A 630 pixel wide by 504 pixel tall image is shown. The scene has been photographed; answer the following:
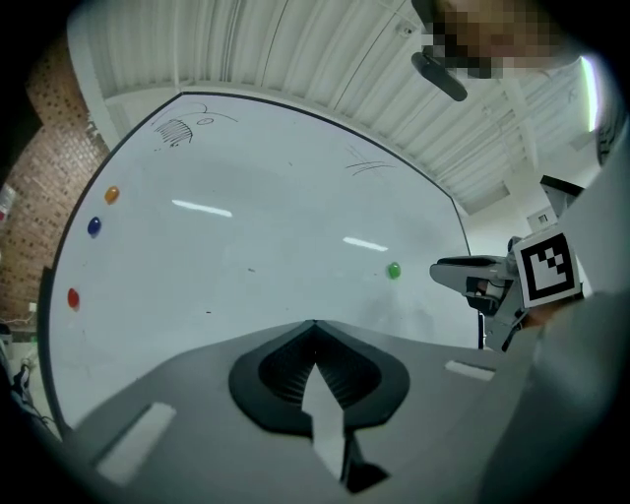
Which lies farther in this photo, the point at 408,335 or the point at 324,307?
the point at 408,335

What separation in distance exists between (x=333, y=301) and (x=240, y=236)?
0.518ft

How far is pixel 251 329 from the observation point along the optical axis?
0.519 ft

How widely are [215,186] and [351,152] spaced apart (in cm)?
34.8

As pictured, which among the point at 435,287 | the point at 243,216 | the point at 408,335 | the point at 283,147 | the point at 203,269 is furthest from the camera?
the point at 435,287

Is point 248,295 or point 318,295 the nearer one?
point 248,295

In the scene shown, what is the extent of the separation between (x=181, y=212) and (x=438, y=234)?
0.634 m

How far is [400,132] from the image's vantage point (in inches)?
58.54

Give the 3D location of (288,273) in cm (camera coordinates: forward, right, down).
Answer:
(19.7, -3.5, 3.0)

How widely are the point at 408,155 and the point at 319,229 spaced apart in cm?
244.5

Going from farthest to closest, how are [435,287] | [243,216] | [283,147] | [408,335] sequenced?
[435,287] → [283,147] → [408,335] → [243,216]

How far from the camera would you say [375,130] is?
4.884 feet

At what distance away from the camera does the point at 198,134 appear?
0.209 metres

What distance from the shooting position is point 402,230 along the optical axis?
1.051ft

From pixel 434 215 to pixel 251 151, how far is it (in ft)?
1.907

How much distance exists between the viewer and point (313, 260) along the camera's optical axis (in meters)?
0.216

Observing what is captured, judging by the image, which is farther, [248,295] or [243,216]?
[243,216]

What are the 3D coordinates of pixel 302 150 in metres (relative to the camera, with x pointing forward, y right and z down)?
(0.288, -0.027, -0.221)

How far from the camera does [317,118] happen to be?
1.196ft

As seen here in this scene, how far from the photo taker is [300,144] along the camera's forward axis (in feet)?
0.961

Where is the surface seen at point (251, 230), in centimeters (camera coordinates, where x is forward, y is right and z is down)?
(19.6, -8.8, -2.8)

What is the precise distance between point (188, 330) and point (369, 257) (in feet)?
0.945

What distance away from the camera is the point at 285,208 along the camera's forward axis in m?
0.227
